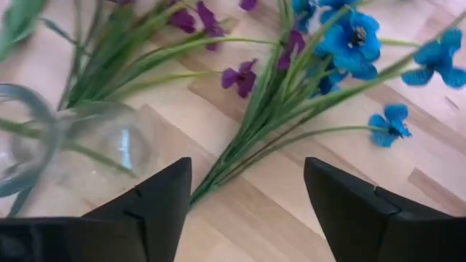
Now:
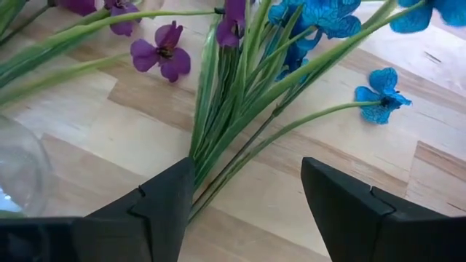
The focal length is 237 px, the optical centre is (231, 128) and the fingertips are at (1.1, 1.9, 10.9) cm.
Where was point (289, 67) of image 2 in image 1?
[321, 90]
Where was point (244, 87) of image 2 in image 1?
[282, 101]
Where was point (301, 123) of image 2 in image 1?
[319, 133]
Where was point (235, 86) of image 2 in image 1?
[276, 99]
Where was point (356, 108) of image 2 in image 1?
[367, 131]
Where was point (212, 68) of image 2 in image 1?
[263, 84]
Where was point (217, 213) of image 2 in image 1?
[245, 182]
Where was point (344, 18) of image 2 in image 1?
[365, 67]
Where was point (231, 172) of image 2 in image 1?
[260, 156]
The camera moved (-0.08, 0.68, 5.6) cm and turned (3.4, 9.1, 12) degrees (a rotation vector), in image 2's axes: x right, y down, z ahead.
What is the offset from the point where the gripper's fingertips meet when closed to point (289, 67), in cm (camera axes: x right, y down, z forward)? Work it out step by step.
Match in image 1: (321, 90)
Lens distortion: small
Without the rotation = (321, 90) rotated by (-3.4, -9.1, -12) degrees = (272, 92)
Shift in y = 92 - 67 = 25 px
Pixels from centre = 92 - 128 = -36 px
Depth = (focal length * move down - pixels from centre * move ahead) / shift = (237 * 0.68 - (-36) * 5.6) / 25 = (161.16 - (-201.6)) / 25 = 362.76 / 25 = 14.5 cm
Right of the camera = (x - centre x) * depth / focal length = (289 - 231) * 14.5 / 237 = 3.5 cm
Down from the camera = (y - centre y) * depth / focal length = (67 - 128) * 14.5 / 237 = -3.7 cm
From the fingertips = (right, down, depth) - fingertips = (3.5, -3.7, 14.5) - (1.1, 1.9, 10.9) = (2.4, -5.6, 3.6) cm
Between the fingers? no
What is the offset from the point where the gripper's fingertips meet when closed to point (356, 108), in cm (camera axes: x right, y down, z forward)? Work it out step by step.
Match in image 1: (367, 131)
Lens distortion: small
Without the rotation = (367, 131) rotated by (-3.4, -9.1, -12) degrees = (320, 122)
Shift in x = 320 - 356 = -36 px
Pixels from centre = 320 - 231 = 89 px
Depth = (focal length * move right - pixels from centre * move ahead) / shift = (237 * (-0.08) - 89 * 5.6) / (-36) = (-18.96 - 498.4) / (-36) = -517.36 / (-36) = 14.4 cm
Right of the camera = (x - centre x) * depth / focal length = (356 - 231) * 14.4 / 237 = 7.6 cm
Down from the camera = (y - centre y) * depth / focal length = (108 - 128) * 14.4 / 237 = -1.2 cm
From the fingertips = (right, down, depth) - fingertips = (7.6, -1.2, 14.4) - (1.1, 1.9, 10.9) = (6.5, -3.1, 3.5) cm
Between the fingers? no
